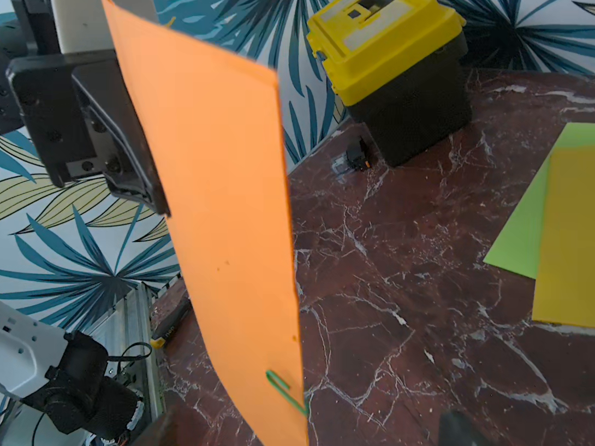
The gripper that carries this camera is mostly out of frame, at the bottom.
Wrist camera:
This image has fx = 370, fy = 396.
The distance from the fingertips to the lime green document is 14.2 inches.
